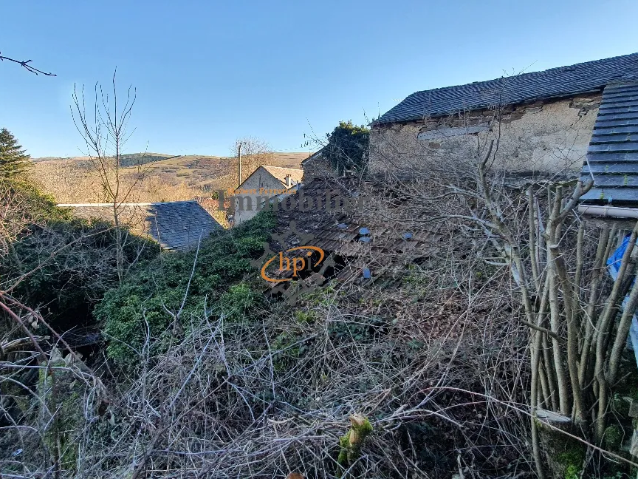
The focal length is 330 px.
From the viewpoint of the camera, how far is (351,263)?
6423mm

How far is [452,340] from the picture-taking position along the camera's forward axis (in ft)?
13.1

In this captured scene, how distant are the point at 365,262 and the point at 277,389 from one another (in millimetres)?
2919

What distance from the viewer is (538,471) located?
299 centimetres

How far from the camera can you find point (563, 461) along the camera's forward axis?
2.89 metres

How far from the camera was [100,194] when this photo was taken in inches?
723

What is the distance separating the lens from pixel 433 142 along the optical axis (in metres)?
11.4

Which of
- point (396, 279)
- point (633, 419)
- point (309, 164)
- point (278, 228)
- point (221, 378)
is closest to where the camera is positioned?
point (633, 419)

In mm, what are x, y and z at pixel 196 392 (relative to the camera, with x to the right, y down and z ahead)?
(-1552, 1908, 3990)

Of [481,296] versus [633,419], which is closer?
[633,419]

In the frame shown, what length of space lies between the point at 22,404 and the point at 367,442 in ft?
15.9

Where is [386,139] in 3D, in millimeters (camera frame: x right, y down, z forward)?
(2441, -3711, 12427)

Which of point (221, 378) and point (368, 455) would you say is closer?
point (368, 455)

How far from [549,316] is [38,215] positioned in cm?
1407

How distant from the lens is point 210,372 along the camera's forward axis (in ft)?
13.6

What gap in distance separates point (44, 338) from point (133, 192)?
17130 millimetres

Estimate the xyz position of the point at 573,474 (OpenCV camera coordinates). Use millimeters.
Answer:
(2029, 1888, 2821)

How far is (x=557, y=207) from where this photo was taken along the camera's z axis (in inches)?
103

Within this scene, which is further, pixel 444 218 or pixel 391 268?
pixel 391 268

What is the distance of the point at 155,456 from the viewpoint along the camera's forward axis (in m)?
2.98

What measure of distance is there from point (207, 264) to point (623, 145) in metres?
8.32

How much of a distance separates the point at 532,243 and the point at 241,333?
4.18 m

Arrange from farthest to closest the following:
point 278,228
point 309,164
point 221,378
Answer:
point 309,164 → point 278,228 → point 221,378
